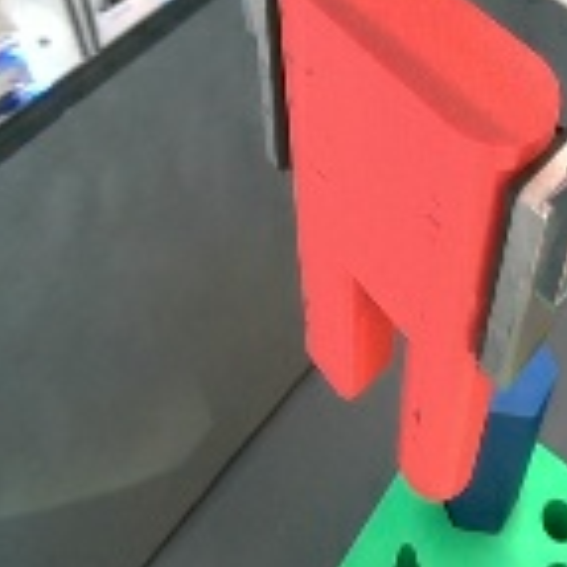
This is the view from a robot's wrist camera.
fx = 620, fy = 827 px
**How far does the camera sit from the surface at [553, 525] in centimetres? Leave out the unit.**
37.8

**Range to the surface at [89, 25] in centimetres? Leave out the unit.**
56.2

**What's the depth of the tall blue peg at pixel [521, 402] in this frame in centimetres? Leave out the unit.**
28.6

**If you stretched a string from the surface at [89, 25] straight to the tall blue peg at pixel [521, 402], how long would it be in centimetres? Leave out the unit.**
44.1

